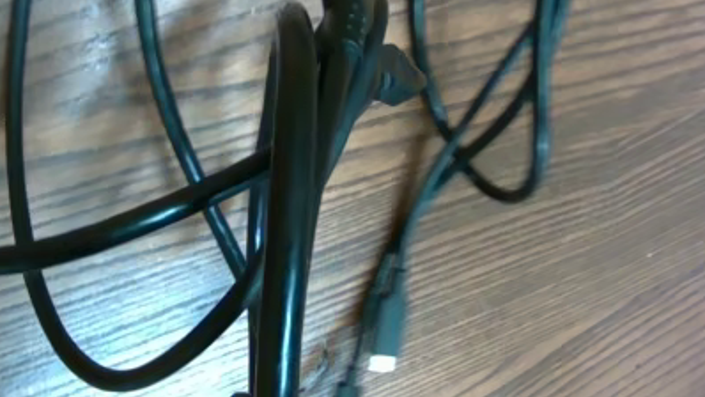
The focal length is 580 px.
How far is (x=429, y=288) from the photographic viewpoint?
243 millimetres

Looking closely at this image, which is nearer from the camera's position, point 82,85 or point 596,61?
point 82,85

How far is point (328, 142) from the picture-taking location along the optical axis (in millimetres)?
84

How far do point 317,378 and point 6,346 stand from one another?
116 mm

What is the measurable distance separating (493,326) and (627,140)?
0.103m

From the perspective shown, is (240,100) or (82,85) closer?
(82,85)

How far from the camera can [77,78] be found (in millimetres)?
154

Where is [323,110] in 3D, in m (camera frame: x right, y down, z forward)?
(-0.005, -0.013, 0.085)

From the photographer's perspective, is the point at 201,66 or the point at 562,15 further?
the point at 562,15

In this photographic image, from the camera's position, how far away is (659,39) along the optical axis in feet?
0.868

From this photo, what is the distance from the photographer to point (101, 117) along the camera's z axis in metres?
0.161

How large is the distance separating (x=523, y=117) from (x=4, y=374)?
0.689 feet

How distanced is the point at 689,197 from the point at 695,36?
0.082 m

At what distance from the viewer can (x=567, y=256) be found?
0.279 metres

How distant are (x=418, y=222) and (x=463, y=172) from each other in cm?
2.6

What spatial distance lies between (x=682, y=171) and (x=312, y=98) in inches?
10.93

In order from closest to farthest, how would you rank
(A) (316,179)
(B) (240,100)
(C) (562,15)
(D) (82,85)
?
(A) (316,179) < (D) (82,85) < (B) (240,100) < (C) (562,15)

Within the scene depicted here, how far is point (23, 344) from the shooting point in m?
0.167

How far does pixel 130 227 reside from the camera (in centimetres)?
10.4

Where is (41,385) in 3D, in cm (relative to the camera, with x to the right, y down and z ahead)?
(-10.1, 6.1, 17.3)

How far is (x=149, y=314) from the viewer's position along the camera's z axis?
0.607 ft

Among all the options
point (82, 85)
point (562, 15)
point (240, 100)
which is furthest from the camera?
point (562, 15)

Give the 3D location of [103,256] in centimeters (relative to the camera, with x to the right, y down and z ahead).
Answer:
(-7.8, 1.8, 17.1)
